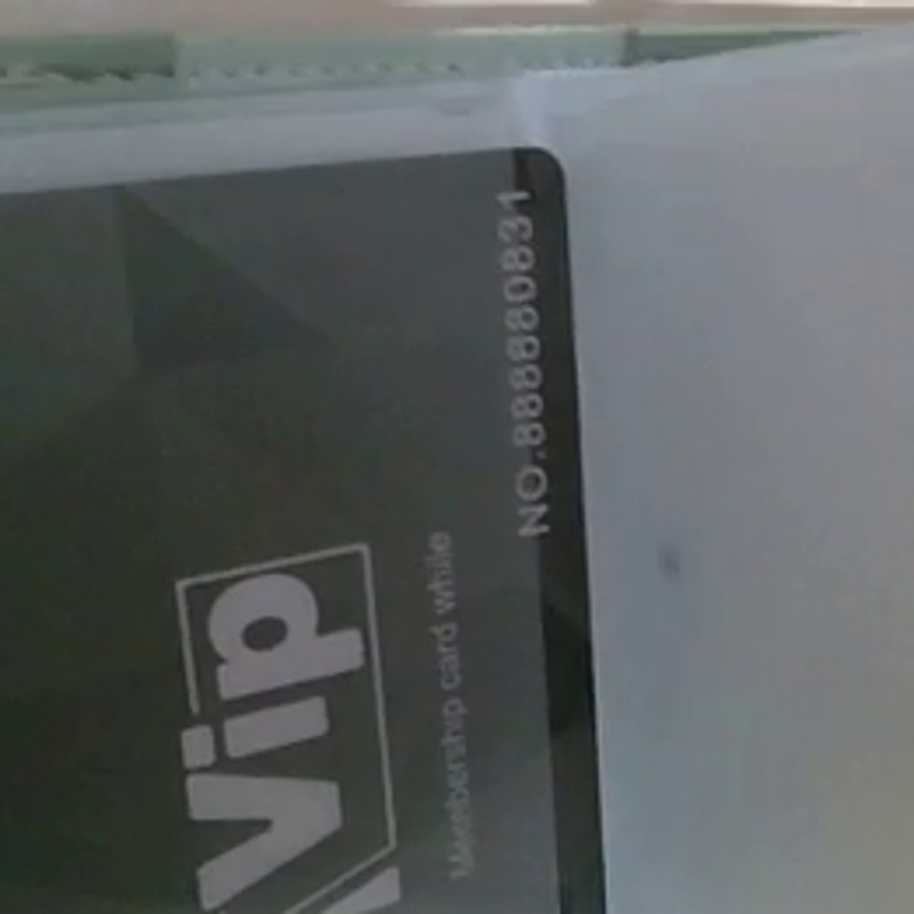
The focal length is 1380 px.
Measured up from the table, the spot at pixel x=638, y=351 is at 2.4 cm.
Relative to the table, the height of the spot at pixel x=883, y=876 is 5.0 cm.
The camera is 10.0 cm above the table.
